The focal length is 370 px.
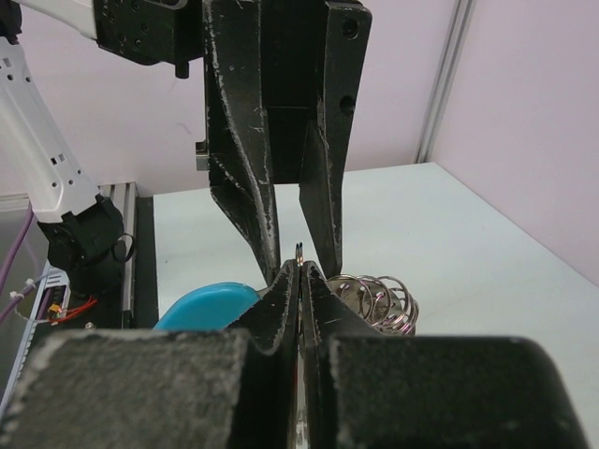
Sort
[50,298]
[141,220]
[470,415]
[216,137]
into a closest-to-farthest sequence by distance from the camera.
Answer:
[470,415] < [216,137] < [50,298] < [141,220]

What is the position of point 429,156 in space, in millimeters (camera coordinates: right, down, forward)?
(337, -189, 982)

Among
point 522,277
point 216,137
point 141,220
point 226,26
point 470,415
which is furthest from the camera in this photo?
point 141,220

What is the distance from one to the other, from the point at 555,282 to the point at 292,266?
651 mm

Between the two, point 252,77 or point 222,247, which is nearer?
point 252,77

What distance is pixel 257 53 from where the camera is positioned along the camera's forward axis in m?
0.15

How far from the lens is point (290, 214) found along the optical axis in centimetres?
73.6

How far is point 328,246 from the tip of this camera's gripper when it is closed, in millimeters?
24

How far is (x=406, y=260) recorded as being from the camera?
2.112 feet

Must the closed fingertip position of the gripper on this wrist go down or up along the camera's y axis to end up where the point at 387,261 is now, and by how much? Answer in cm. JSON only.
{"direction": "down", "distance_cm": 4.3}

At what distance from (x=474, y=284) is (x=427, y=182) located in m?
0.34

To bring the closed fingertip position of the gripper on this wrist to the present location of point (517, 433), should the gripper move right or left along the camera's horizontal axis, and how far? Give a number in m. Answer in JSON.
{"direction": "right", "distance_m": 0.019}

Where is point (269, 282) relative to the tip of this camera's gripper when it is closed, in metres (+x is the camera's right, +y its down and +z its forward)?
(-0.014, 0.007, 0.008)

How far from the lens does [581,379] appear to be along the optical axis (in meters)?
0.47

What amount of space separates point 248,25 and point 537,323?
58.8 centimetres

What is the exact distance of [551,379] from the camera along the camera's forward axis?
32 millimetres

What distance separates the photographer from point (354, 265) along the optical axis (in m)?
0.63

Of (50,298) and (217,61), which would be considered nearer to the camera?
(217,61)

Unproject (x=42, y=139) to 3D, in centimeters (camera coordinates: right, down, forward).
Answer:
(-29.2, -9.7, 40.4)

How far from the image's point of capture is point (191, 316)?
15.6cm

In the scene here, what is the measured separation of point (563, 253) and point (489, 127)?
0.974 ft

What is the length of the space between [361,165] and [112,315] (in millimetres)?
682

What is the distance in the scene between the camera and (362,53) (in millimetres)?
170

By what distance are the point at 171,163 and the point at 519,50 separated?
73.2cm

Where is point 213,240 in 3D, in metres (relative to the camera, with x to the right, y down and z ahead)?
(-0.161, 0.025, 0.656)

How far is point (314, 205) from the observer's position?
18.3cm

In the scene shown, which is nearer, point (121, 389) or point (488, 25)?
point (121, 389)
